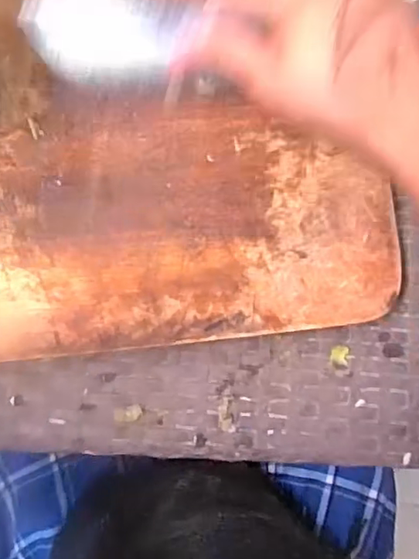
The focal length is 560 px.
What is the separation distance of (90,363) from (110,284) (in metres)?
0.057

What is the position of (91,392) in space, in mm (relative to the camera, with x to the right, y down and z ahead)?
(-74, 71, 350)

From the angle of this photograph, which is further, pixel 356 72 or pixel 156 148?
pixel 156 148

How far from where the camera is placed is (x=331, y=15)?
268 mm

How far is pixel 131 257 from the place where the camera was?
1.090 feet

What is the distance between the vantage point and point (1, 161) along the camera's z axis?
0.327 m

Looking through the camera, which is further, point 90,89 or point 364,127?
point 90,89

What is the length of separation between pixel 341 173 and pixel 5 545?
440 millimetres

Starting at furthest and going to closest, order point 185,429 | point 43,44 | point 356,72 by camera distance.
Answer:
point 185,429 > point 43,44 > point 356,72

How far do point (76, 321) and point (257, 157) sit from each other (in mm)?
149

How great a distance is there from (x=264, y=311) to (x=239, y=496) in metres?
0.212

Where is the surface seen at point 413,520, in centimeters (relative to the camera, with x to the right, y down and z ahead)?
(41.1, 48.9, 118.1)

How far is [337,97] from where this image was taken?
0.280 metres

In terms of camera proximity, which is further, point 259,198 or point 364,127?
point 259,198

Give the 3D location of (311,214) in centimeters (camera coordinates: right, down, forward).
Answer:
(6.2, -4.0, 34.6)

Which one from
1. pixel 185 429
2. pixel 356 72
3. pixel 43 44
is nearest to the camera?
pixel 356 72

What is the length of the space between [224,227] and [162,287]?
5.2 cm

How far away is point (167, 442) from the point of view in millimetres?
355

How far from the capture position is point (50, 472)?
504mm

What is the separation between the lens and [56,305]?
323 mm

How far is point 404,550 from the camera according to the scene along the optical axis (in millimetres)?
1170

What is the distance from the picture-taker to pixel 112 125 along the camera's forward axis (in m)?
0.337

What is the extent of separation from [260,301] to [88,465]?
279mm
